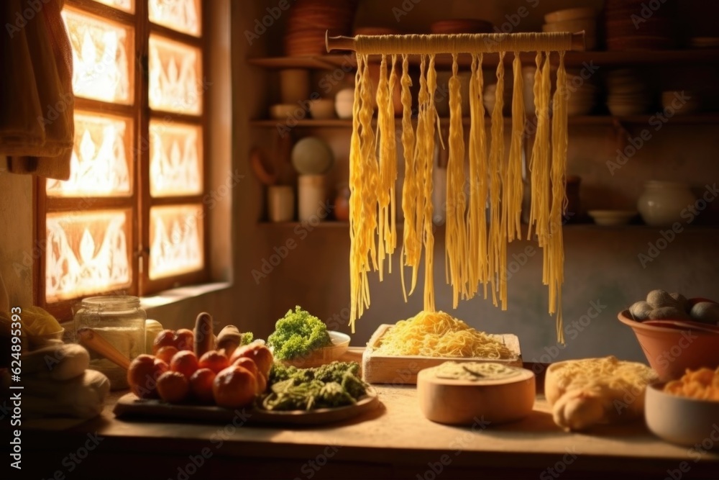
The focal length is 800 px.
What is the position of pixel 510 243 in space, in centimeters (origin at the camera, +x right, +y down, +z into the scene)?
(90, 2, 479)

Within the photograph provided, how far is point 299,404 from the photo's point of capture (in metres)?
2.14

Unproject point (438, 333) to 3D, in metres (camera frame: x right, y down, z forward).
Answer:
(0.26, 0.31, 2.61)

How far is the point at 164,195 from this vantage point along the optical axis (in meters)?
3.94

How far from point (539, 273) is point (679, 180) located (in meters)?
0.94

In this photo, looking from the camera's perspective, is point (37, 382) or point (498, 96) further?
point (498, 96)

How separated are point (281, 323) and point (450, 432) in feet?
2.88

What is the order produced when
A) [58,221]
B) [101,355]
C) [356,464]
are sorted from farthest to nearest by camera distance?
[58,221] → [101,355] → [356,464]

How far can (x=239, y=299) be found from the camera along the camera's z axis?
14.7 ft

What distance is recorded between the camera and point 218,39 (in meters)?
4.36

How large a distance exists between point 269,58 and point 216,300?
1.37 m

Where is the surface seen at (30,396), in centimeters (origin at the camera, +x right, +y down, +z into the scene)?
(-89, 42, 215)

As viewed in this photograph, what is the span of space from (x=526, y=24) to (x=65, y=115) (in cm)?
304

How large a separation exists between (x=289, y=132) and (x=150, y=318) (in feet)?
5.60

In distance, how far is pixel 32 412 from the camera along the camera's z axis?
215 centimetres

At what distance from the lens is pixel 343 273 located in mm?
4969

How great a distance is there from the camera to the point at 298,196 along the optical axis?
4836mm

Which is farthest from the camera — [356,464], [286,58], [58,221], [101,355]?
[286,58]

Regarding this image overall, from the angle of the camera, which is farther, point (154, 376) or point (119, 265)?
point (119, 265)

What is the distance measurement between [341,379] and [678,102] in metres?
2.81

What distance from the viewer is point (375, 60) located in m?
4.28

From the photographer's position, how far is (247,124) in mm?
4570
